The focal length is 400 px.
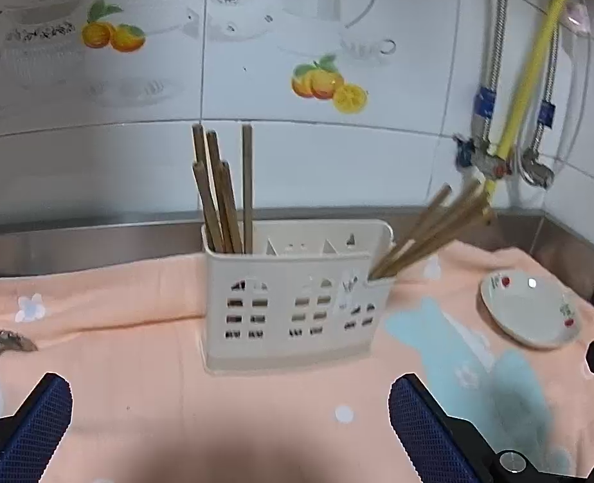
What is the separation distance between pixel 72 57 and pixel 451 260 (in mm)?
577

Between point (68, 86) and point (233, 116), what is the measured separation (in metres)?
0.18

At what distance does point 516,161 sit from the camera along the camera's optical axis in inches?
22.72

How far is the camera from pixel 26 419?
0.07 m

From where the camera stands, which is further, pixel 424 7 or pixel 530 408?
pixel 424 7

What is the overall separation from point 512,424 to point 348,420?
198 mm

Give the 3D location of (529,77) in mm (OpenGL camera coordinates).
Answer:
(349, 239, -473)

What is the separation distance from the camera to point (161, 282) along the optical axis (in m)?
0.42

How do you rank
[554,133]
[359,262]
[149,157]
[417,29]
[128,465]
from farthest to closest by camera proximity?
[554,133] > [417,29] > [149,157] > [359,262] > [128,465]

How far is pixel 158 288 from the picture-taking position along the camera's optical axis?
1.385 ft

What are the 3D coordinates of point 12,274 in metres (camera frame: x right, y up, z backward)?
(-0.327, -0.035, -0.372)

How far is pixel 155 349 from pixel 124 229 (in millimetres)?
137

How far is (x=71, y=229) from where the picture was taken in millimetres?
381

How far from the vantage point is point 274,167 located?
0.47 metres

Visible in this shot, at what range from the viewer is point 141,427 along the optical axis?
30.5 cm

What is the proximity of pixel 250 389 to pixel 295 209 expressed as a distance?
0.744 feet

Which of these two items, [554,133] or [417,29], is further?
[554,133]

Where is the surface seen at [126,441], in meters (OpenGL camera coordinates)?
(-0.142, -0.174, -0.288)

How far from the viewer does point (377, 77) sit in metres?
0.45

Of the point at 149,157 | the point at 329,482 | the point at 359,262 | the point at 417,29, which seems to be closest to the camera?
the point at 329,482

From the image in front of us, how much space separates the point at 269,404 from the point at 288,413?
21 mm

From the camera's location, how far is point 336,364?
0.42m

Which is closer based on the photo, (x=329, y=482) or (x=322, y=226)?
(x=329, y=482)
